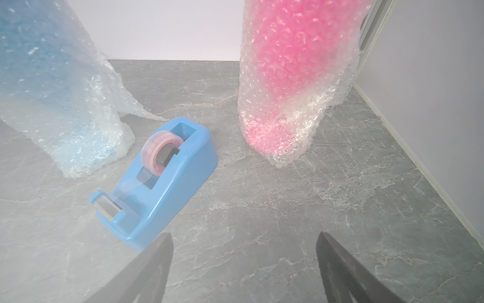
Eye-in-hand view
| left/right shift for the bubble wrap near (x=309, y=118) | 3 inches to the right |
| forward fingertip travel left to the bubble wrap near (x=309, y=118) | 4 inches |
